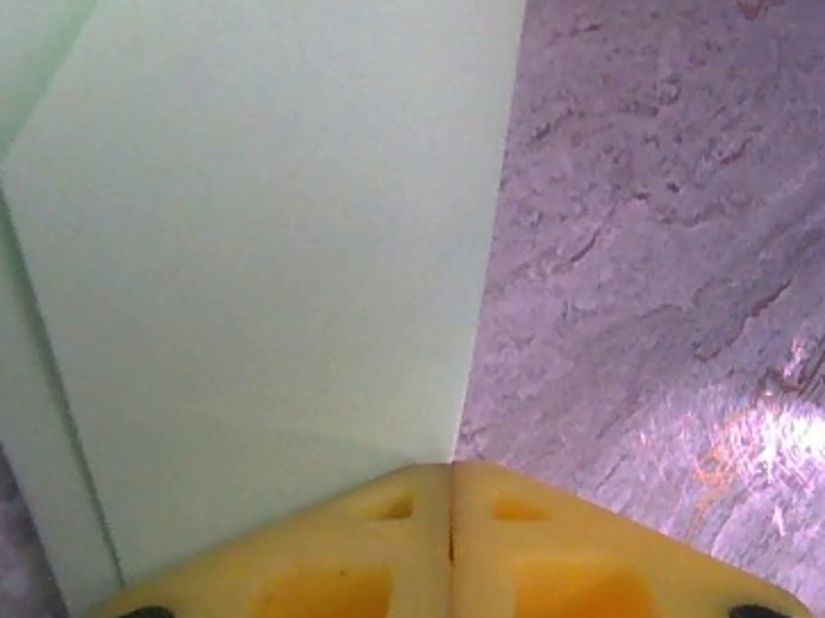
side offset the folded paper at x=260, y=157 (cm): left 1.5
